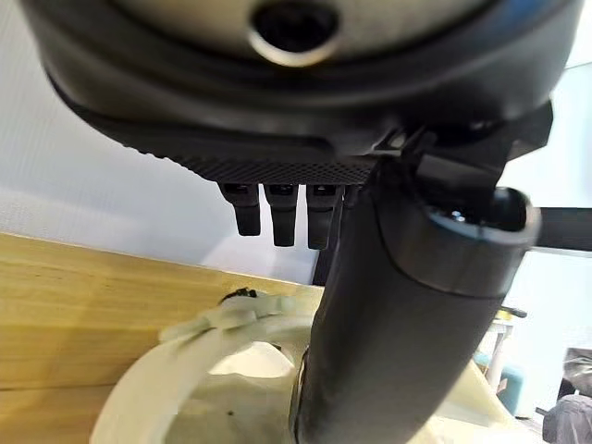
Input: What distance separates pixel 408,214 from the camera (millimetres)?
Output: 57 millimetres
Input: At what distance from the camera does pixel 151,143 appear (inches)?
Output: 2.6 inches
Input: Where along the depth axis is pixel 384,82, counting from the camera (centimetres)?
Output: 5.2 centimetres
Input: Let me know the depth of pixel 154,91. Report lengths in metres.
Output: 0.054 metres
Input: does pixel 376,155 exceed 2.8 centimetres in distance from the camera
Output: yes
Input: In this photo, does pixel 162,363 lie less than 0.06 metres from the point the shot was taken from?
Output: no
